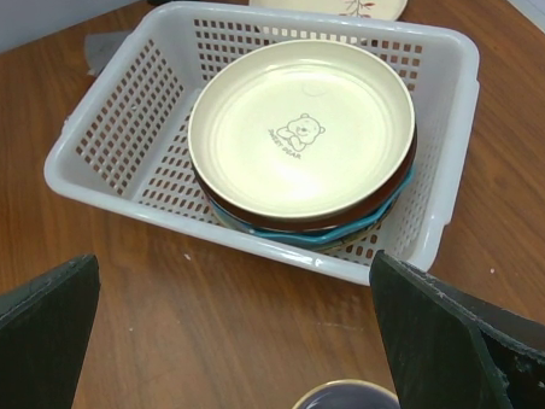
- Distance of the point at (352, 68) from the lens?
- About 45.7cm
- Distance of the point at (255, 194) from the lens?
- About 40.6cm
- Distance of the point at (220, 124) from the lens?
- About 44.9cm
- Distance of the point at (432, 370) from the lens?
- About 10.5cm
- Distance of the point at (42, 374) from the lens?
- About 10.4cm
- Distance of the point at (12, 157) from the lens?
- About 58.0cm
